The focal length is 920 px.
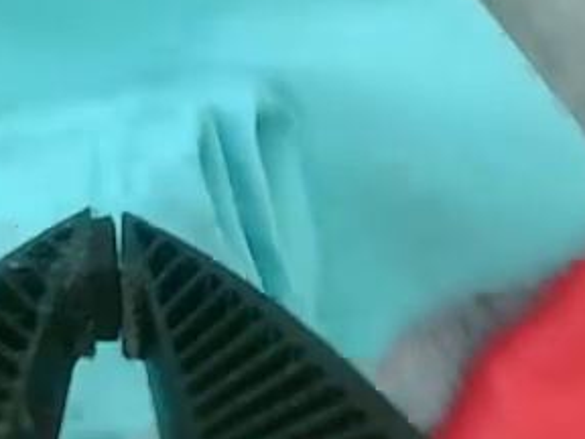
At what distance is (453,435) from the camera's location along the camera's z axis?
0.205 metres

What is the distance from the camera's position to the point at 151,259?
0.406ft

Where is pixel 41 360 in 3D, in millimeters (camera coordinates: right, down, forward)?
(-28, 16, 103)

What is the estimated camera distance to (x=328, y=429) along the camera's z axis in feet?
0.314

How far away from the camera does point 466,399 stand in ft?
0.677

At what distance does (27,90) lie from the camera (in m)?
0.162

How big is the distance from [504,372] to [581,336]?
1.8 cm

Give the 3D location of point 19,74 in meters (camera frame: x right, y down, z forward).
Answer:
(-0.049, -0.026, 0.161)

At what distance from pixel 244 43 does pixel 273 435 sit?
0.293 feet

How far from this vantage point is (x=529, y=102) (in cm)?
17.6

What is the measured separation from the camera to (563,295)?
0.207m

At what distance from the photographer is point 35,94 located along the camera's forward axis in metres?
0.163

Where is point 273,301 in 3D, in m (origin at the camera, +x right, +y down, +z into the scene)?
(-0.002, 0.010, 0.113)

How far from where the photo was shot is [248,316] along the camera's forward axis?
111 mm
